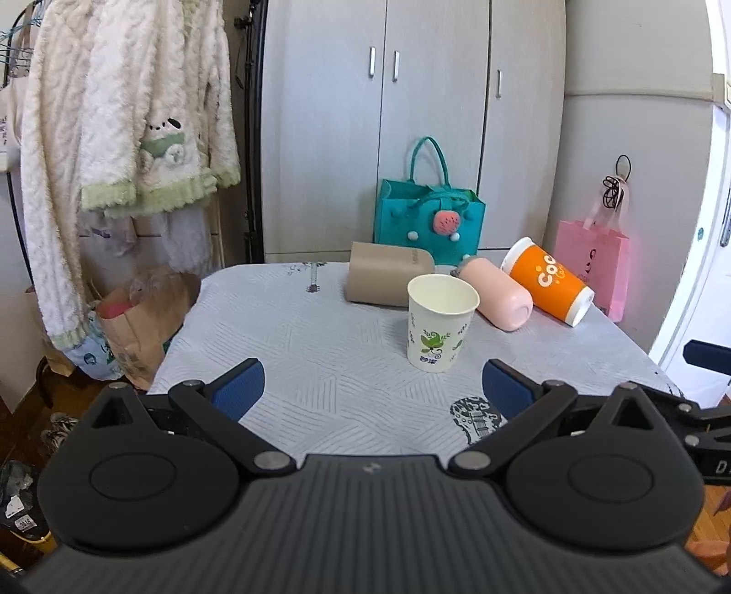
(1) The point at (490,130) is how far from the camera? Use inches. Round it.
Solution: Maybe 40 in.
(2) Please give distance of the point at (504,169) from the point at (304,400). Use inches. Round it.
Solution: Close to 42 in.
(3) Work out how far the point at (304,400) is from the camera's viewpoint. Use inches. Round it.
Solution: 11 in.
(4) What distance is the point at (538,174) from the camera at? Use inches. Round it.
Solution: Looks like 44 in.
